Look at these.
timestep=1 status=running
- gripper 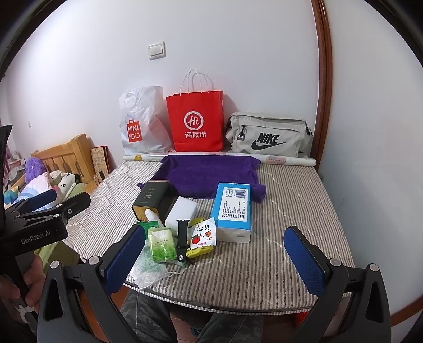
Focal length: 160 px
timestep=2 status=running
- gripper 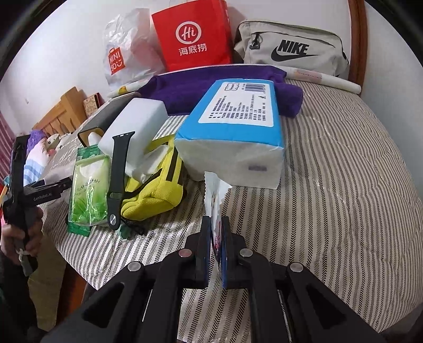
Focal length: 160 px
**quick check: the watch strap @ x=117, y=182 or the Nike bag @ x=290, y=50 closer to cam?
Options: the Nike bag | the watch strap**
the watch strap

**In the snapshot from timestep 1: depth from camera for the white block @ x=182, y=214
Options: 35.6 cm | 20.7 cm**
35.6 cm

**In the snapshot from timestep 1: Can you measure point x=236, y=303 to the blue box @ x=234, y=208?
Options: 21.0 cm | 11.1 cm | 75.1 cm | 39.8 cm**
21.0 cm

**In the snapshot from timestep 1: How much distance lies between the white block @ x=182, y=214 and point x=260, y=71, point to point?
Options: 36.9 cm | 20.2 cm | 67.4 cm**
67.4 cm

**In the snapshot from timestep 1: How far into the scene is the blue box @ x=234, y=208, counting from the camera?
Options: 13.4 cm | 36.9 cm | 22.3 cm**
36.9 cm

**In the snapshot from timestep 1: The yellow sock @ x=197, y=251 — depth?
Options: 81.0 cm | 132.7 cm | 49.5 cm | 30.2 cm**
30.2 cm

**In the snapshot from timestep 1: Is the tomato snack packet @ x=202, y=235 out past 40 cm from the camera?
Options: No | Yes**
No

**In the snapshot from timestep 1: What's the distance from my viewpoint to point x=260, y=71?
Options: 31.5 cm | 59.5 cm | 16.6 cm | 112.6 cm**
59.5 cm

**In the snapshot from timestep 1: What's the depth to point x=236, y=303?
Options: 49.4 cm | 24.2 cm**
24.2 cm

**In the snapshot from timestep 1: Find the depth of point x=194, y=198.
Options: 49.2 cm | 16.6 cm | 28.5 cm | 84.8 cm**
49.2 cm

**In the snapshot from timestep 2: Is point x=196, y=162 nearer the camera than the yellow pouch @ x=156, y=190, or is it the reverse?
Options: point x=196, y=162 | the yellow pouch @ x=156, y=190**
the yellow pouch @ x=156, y=190

